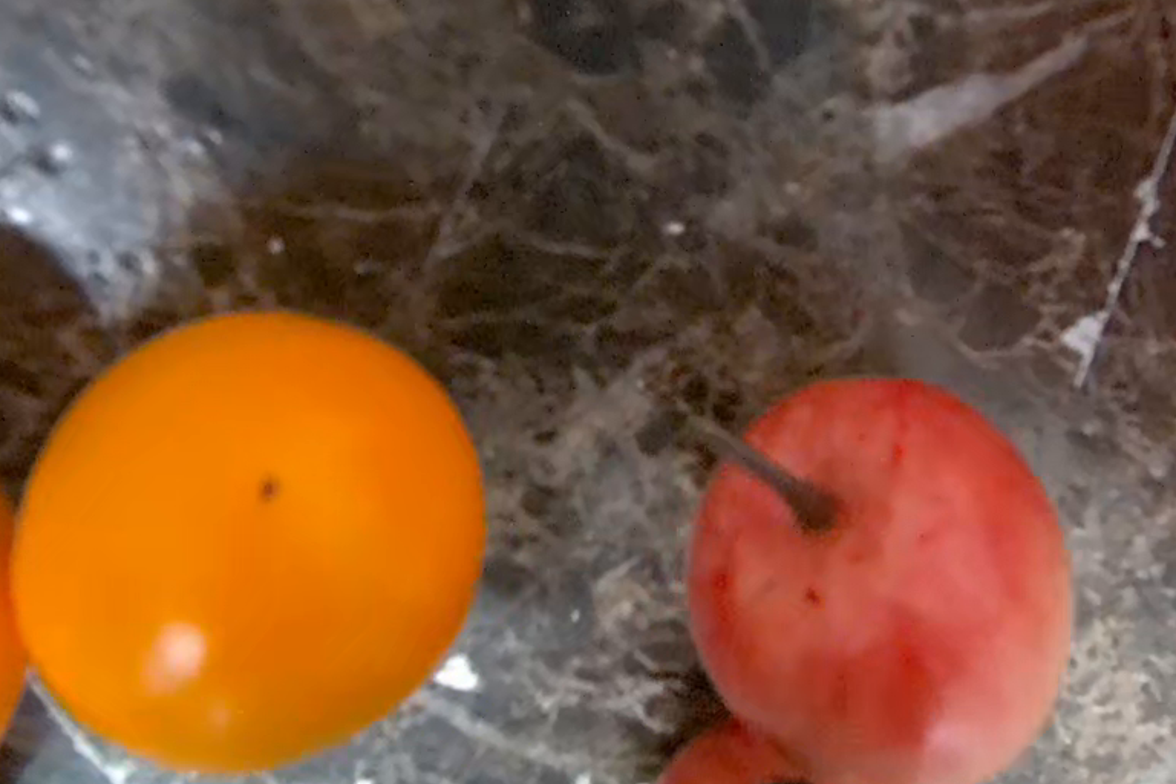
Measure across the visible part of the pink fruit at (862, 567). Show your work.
Physical span ≈ 3.3 cm
Edge pixels: (745, 470), (1044, 719)
Span in the image = √((1044 - 745)² + (719 - 470)²) = 389 px
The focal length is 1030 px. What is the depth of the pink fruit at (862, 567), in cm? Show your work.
Distance from the camera = focal length × physical span / span in the image = 1030 × 3.3 / 389 = 8.7 cm
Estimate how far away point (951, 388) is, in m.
0.116
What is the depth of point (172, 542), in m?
0.067
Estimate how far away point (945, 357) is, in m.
0.113
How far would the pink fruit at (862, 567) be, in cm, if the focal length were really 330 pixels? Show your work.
Distance from the camera = focal length × physical span / span in the image = 330 × 3.3 / 389 = 2.8 cm
